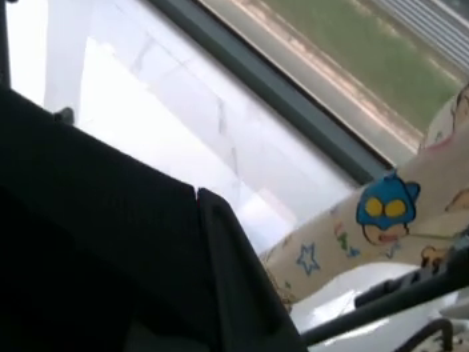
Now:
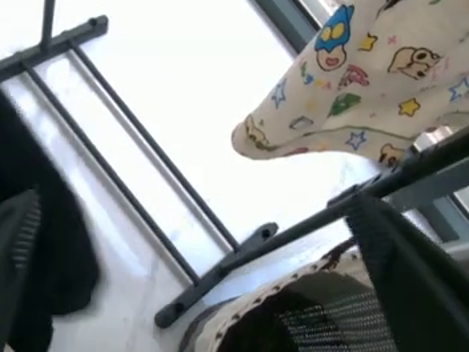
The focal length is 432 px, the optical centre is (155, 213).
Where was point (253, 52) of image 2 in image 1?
[232, 121]
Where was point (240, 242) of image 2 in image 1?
hidden
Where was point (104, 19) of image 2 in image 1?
[69, 114]
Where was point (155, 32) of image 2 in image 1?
[125, 119]
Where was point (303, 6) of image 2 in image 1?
[274, 66]
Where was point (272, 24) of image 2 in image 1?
[246, 89]
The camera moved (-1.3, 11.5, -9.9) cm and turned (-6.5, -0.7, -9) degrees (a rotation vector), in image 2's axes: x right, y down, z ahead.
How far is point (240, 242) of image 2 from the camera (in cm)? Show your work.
Same point in image 1: hidden, so can't triangulate
Depth by eye ≈ 98.8 cm
